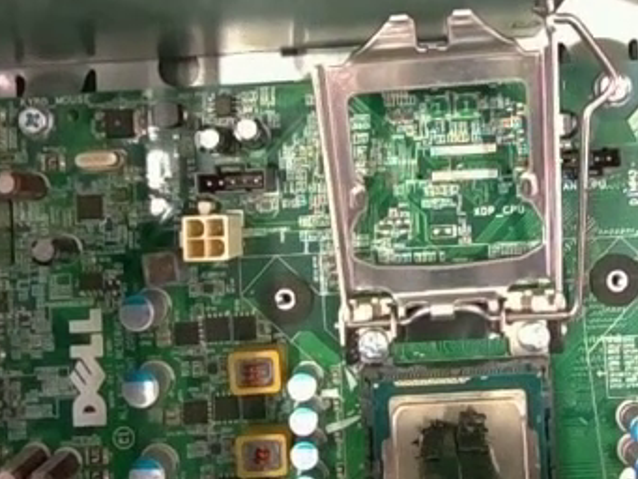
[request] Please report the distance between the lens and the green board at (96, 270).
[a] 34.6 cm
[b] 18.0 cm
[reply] b
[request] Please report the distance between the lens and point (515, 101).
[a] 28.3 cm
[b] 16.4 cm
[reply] b
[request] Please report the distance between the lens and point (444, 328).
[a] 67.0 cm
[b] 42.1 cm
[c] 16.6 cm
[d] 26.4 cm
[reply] c
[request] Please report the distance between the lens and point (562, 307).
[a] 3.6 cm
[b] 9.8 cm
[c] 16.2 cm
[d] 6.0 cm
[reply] c
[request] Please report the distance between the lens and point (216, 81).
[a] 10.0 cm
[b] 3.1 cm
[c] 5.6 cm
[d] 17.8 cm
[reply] d
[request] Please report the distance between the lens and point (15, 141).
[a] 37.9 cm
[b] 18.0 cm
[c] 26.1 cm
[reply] b
